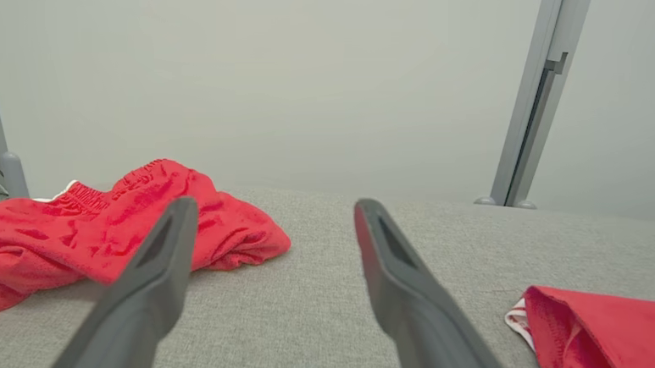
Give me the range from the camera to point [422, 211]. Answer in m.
Looks like 0.457m.
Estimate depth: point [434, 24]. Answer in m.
It's roughly 0.668m from the lens.
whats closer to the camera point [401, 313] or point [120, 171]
Looks like point [401, 313].
